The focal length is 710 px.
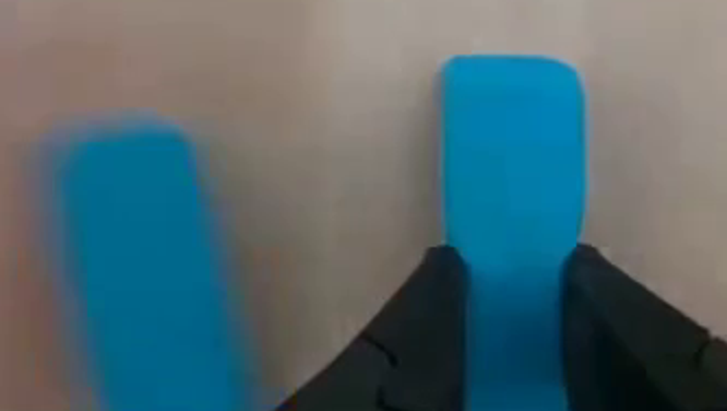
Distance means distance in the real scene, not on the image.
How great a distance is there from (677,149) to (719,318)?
3.2 centimetres

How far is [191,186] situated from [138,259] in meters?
0.014

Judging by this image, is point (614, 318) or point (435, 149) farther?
point (435, 149)

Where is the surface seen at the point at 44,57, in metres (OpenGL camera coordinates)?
(-0.055, 0.026, -0.128)

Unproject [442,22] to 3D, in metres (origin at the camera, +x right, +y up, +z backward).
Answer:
(0.015, 0.034, -0.129)

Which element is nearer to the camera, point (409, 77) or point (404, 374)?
point (404, 374)

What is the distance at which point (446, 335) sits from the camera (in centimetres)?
7.6

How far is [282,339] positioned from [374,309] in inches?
0.65

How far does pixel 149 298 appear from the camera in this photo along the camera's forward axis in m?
0.115

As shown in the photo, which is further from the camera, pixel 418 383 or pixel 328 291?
pixel 328 291

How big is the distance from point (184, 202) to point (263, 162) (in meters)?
0.017

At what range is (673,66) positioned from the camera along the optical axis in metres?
0.128

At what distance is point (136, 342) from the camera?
0.115m

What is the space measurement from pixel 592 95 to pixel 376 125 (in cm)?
4.1

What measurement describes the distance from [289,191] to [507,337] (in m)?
0.049

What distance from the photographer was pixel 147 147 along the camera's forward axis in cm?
11.7

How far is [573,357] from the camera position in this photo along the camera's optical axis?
0.090 meters

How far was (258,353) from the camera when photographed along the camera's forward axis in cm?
12.6

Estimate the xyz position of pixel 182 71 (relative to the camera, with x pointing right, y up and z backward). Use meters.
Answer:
(-0.032, 0.024, -0.128)

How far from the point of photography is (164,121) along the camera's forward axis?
0.418ft

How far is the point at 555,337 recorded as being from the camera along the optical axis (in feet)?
0.318
